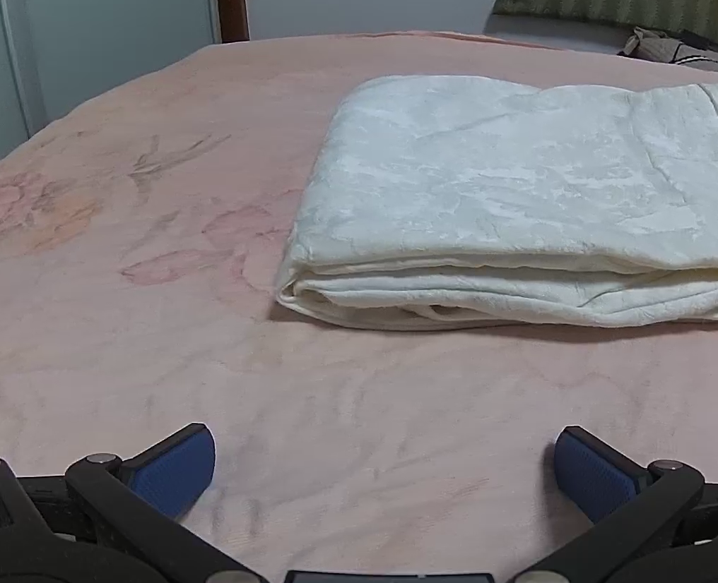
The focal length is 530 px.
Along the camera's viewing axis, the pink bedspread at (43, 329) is 7 inches out.
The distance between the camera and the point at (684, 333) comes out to 7 inches.
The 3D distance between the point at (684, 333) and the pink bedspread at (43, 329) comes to 10 inches.
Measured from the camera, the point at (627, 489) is 4 inches away.
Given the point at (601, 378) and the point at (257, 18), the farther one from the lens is the point at (257, 18).
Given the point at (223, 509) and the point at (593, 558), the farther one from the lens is the point at (223, 509).
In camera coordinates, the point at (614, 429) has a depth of 6 inches.
